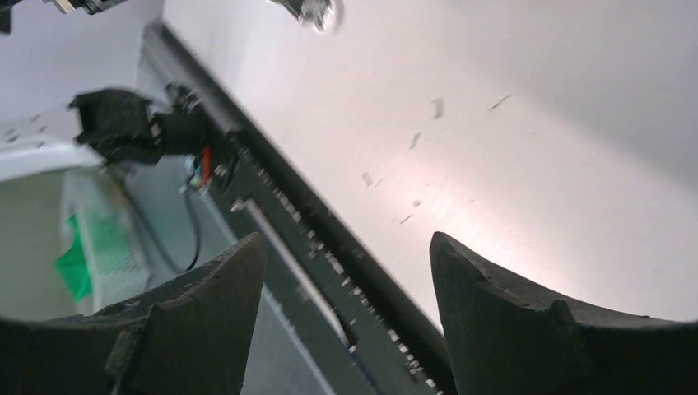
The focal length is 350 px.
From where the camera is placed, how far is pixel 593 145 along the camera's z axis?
0.203 metres

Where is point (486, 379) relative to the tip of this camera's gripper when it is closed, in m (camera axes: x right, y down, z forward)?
(0.037, 0.030, -0.059)

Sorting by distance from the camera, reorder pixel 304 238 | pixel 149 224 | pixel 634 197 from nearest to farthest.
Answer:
pixel 634 197
pixel 304 238
pixel 149 224

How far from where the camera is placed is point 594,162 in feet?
0.668

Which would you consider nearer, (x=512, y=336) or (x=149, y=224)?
(x=512, y=336)

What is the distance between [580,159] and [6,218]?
1.212 meters

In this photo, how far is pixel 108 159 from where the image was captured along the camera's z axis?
0.419m

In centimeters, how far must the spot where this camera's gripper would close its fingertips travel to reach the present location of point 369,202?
17.5

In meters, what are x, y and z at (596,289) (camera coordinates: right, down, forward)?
(0.145, 0.054, 0.208)

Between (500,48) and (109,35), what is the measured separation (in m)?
0.702

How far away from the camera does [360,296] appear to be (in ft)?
1.113

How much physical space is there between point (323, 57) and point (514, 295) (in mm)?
318

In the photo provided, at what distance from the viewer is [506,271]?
0.327 ft

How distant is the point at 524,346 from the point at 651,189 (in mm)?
175

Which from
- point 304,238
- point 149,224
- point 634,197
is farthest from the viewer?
point 149,224

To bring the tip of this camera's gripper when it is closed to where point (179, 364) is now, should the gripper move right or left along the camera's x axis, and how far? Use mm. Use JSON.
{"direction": "left", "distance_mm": 34}

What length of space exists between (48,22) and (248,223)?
1.631 ft

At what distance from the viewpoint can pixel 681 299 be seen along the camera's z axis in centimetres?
18.3

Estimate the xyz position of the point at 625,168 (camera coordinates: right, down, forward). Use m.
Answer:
(0.151, -0.016, 0.194)

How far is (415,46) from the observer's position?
0.910 feet

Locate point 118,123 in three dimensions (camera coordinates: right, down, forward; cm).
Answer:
(-27.4, -8.7, 41.1)

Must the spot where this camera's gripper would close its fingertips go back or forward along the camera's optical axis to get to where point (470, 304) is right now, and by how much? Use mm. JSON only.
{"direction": "back", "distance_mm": 48}

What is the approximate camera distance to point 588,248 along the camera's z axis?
209mm

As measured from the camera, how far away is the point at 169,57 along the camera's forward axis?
59.1 cm

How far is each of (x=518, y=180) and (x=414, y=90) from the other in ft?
0.351

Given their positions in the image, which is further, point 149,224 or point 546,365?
point 149,224

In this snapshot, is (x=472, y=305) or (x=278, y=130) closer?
(x=472, y=305)
